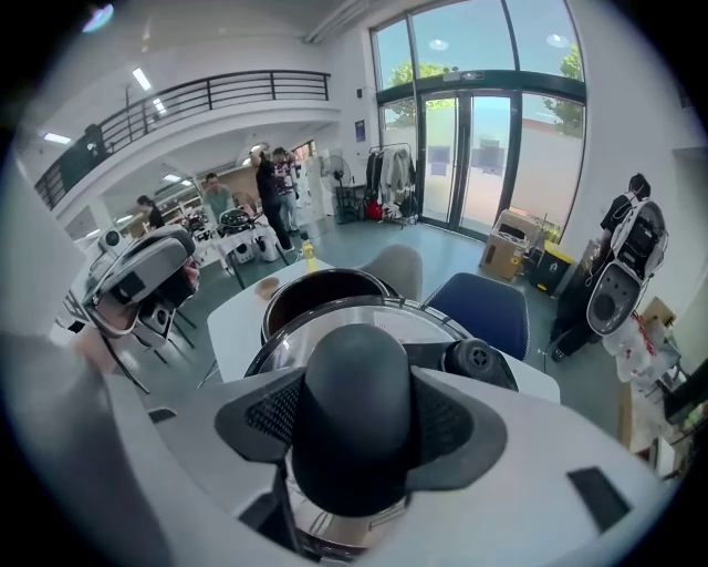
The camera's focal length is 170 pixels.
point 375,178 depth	342 cm.
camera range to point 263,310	69 cm.
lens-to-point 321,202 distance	519 cm.
